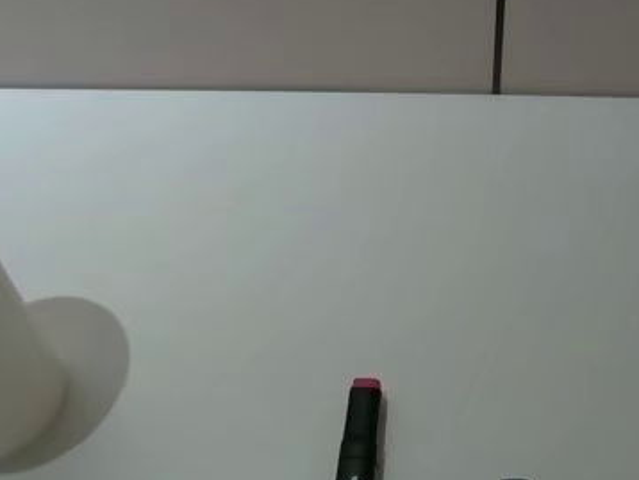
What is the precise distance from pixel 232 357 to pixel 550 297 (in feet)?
0.477

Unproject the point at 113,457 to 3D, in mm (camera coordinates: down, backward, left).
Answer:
(92, -293, 87)

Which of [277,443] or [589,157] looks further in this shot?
[589,157]

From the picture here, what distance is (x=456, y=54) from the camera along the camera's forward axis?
1.266 ft

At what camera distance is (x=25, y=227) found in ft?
1.293

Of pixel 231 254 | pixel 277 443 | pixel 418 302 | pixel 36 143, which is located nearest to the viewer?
pixel 277 443

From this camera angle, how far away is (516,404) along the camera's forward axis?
282mm

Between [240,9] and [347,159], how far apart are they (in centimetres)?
10.2

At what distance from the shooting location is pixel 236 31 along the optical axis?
409mm

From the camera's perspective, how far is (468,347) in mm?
302

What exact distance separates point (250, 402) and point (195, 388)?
27 mm

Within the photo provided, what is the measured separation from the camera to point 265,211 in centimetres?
37.1

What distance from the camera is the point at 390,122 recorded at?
0.401 meters

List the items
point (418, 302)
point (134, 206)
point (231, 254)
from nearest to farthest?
point (418, 302) < point (231, 254) < point (134, 206)

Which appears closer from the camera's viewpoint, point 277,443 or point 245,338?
point 277,443

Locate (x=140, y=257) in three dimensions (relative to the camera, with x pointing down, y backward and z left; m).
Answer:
(0.010, -0.364, 0.092)

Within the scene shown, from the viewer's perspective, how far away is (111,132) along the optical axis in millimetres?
437

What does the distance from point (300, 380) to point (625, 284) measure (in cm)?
15.1

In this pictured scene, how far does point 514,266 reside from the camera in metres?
0.325

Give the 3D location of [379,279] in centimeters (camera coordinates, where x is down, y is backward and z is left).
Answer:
(1.9, -33.2, -2.8)

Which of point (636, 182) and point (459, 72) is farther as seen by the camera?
point (459, 72)

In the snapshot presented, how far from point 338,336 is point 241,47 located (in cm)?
19.2

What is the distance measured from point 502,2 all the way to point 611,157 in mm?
95
